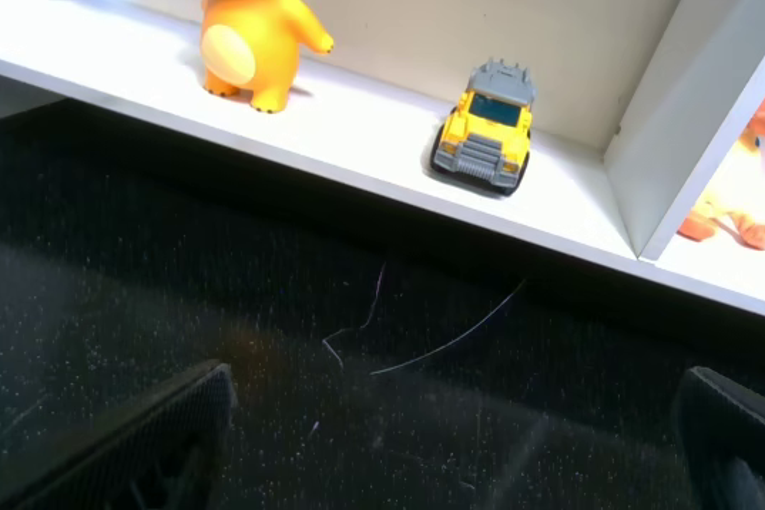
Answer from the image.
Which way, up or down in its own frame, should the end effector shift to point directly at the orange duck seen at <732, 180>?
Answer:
Down.
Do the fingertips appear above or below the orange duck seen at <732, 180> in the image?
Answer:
Below.
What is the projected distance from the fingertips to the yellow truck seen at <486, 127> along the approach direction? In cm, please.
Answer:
23.0 centimeters.
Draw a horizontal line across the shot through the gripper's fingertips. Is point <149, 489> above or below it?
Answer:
Below.
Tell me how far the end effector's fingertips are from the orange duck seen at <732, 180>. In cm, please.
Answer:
34.0 centimeters.
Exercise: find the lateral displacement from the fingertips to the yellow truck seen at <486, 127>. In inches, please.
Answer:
Right: 0.9 inches.
